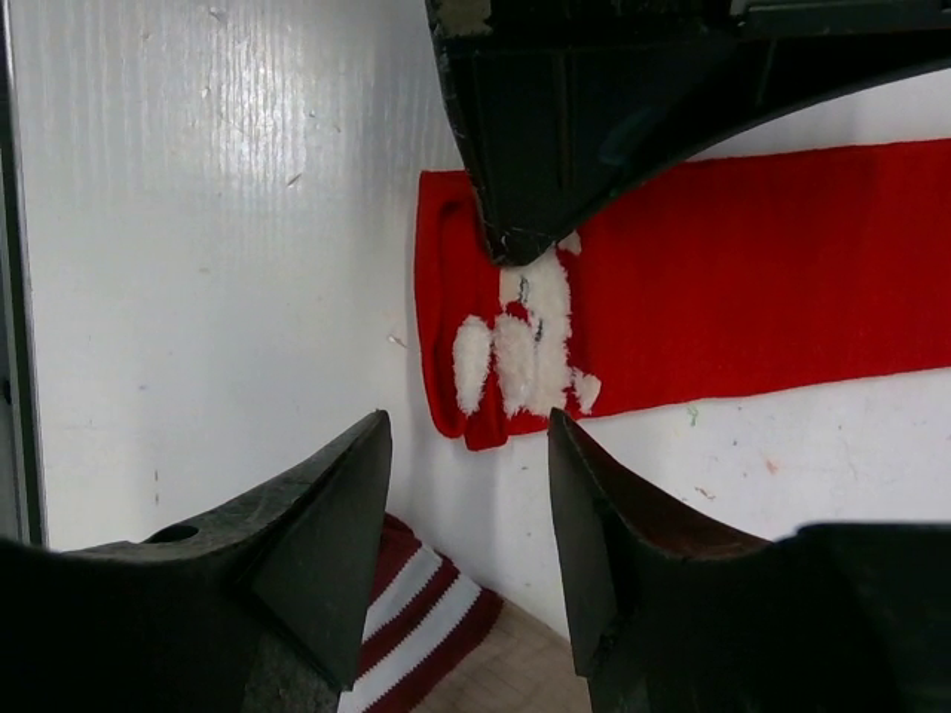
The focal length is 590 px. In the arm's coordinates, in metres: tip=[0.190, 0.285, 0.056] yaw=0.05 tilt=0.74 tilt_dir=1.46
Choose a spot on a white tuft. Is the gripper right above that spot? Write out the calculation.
White tuft: at (473, 337)
Going straight down, the gripper lands at: (454, 390)
Error right in the image ≈ 0.007 m
Error up in the image ≈ 0.018 m
Image right, in the arm's axes = (cos(yaw), sin(yaw)) = (cos(0.05), sin(0.05)) = (0.999, 0.050)
Image up, in the arm's axes = (-sin(yaw), cos(yaw)) = (-0.050, 0.999)
Move = error right × image right + error up × image up = 0.007 × (0.999, 0.050) + 0.018 × (-0.050, 0.999) = (0.006, 0.018) m
New position = tip + move = (0.190, 0.285) + (0.006, 0.018) = (0.196, 0.303) m
Length of the move = √(0.006² + 0.018²) = 0.019 m
Lined up (within 0.02 m)? 0.019 < 0.02, so yes
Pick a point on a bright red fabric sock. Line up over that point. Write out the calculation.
Bright red fabric sock: at (764, 274)
Going straight down, the gripper lands at: (454, 390)
Error right in the image ≈ 0.106 m
Error up in the image ≈ 0.038 m
Image right, in the arm's axes = (cos(yaw), sin(yaw)) = (cos(0.05), sin(0.05)) = (0.999, 0.050)
Image up, in the arm's axes = (-sin(yaw), cos(yaw)) = (-0.050, 0.999)
Move = error right × image right + error up × image up = 0.106 × (0.999, 0.050) + 0.038 × (-0.050, 0.999) = (0.104, 0.043) m
New position = tip + move = (0.190, 0.285) + (0.104, 0.043) = (0.294, 0.328) m
Length of the move = √(0.104² + 0.043²) = 0.113 m
Lined up before moving (within 0.02 m)? 0.113 ≥ 0.02, so no
